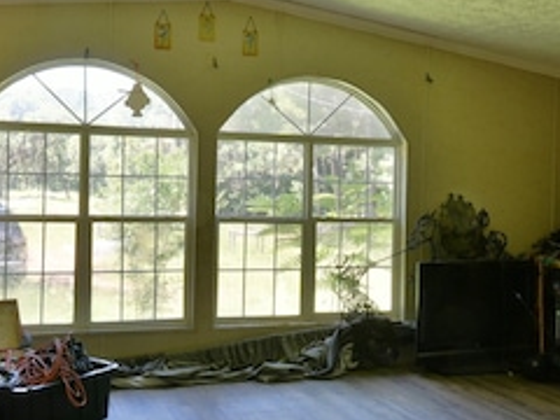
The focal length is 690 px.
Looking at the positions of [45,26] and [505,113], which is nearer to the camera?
[45,26]

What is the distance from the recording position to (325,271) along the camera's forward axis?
5304mm

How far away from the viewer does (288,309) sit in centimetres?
521

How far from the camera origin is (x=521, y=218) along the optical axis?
577 cm

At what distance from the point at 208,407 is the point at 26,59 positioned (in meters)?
2.50

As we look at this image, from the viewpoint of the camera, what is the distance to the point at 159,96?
4776mm

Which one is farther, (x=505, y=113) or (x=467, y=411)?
(x=505, y=113)

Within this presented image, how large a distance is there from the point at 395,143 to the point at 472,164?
66 cm

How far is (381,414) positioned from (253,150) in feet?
6.67

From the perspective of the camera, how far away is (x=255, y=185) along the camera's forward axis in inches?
200

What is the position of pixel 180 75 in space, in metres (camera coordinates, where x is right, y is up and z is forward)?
(-0.71, 0.94, 4.76)

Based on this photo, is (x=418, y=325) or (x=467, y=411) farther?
(x=418, y=325)

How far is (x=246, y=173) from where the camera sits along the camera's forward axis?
5045 mm

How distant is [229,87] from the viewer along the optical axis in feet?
16.1

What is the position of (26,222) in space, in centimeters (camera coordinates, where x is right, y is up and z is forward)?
(-170, -8, 446)

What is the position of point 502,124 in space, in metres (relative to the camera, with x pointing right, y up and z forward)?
(1.73, 0.68, 5.72)

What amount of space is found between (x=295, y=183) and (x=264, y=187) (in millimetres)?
245

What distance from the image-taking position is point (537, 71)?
577 cm

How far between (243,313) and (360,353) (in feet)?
2.89

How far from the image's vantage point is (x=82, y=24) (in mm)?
4499

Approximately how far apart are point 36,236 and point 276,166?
180 cm
